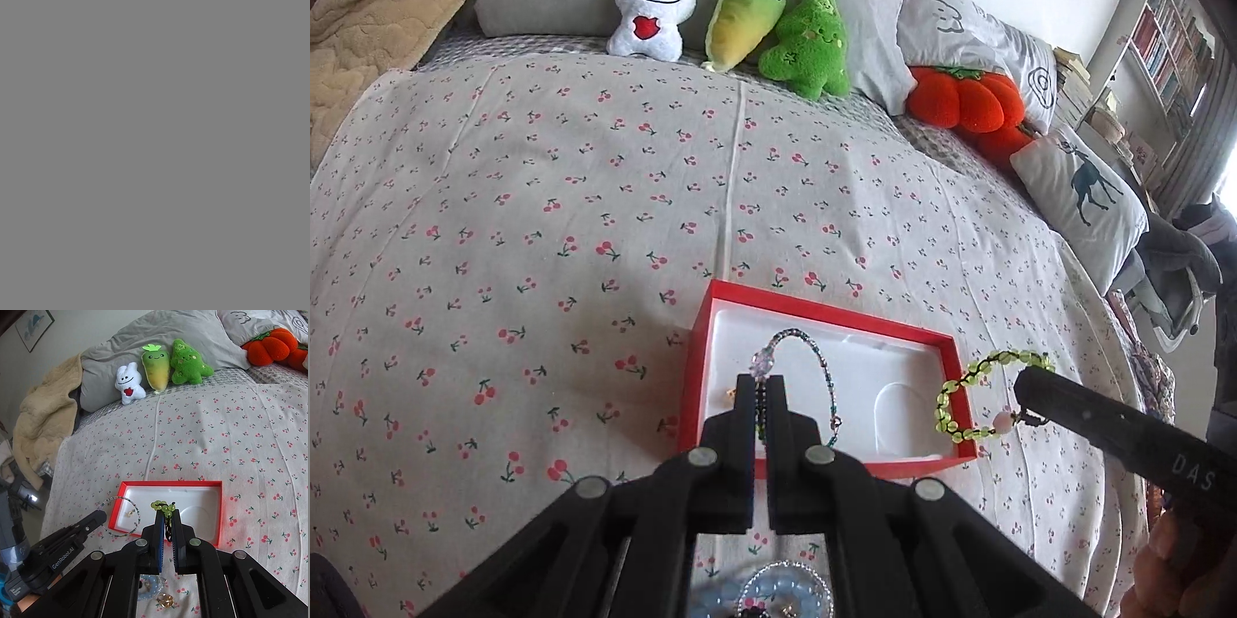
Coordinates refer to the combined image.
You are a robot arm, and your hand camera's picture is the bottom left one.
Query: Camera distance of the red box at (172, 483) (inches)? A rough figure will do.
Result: 9
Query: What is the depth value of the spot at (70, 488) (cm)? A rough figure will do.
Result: 45
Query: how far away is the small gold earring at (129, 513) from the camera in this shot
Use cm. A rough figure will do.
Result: 24
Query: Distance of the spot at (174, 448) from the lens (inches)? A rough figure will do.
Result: 13
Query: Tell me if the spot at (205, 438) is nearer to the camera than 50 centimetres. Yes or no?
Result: yes
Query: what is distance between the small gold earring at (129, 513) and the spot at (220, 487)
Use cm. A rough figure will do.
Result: 16
